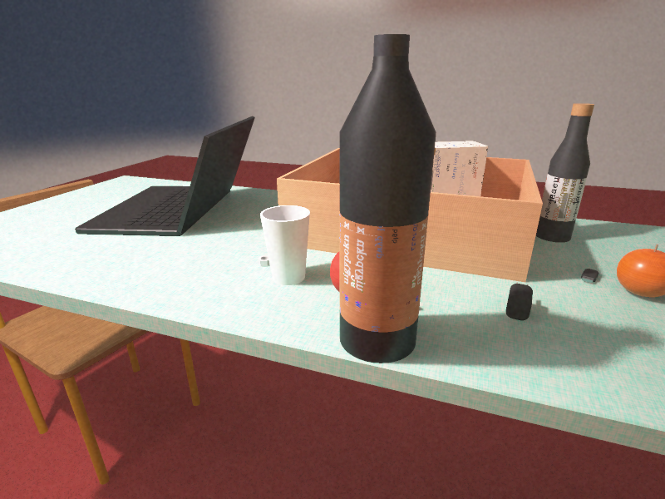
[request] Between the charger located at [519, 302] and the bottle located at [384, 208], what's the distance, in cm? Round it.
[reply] 24
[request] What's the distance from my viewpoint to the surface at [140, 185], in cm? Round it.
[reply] 109
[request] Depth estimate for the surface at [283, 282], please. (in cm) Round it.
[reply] 58
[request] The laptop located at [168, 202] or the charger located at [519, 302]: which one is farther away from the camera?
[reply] laptop
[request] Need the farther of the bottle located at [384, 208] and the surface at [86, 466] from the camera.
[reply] surface at [86, 466]
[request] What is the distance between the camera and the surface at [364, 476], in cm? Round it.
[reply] 130
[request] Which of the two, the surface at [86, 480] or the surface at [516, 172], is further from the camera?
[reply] surface at [86, 480]
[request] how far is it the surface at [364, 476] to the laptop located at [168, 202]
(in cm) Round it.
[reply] 104
